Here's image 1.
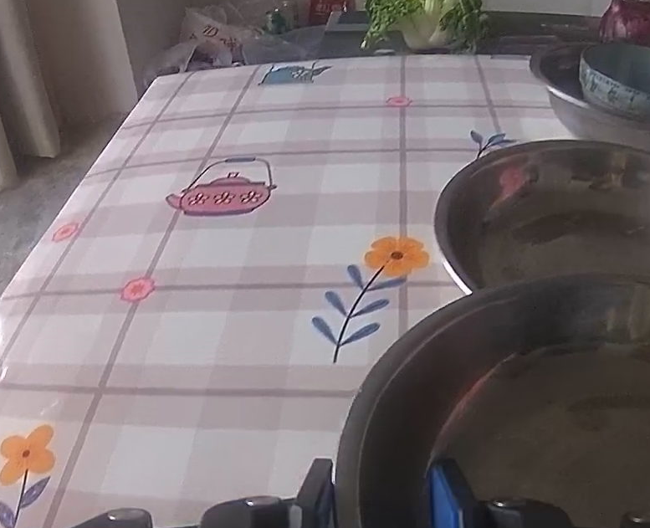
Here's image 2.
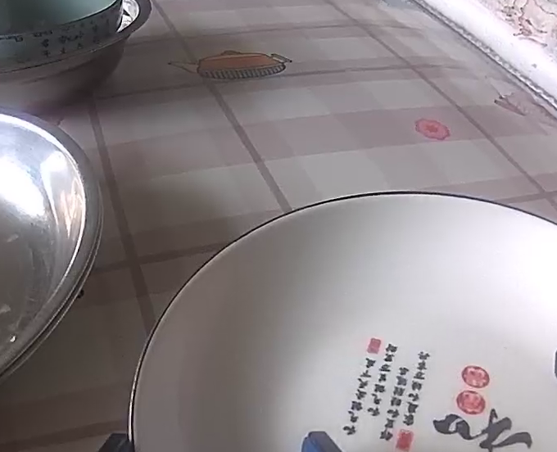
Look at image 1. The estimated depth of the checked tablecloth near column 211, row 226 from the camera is 38.9 cm.
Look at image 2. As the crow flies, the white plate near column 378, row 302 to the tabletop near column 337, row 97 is 19.2 cm.
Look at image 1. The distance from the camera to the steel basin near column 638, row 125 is 37.7 cm.
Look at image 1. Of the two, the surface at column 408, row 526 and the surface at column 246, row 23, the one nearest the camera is the surface at column 408, row 526.
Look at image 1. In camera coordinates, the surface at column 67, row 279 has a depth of 36.5 cm.
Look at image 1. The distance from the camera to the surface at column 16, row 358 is 31.4 cm.
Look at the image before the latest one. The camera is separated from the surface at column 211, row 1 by 208.1 cm.
